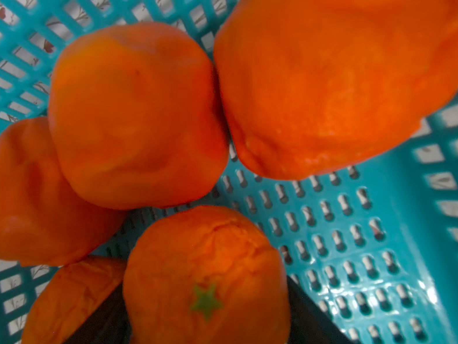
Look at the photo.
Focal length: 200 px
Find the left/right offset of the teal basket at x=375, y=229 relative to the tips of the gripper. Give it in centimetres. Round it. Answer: 8 cm to the right, roughly.
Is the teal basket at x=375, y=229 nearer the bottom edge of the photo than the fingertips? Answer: No.
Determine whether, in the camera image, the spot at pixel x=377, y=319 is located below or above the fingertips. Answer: In the camera image, the spot at pixel x=377, y=319 is below the fingertips.
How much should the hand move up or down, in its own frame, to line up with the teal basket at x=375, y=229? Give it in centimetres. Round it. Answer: The gripper should go 2 cm up.
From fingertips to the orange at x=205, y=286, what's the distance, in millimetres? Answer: 40 mm in a straight line.
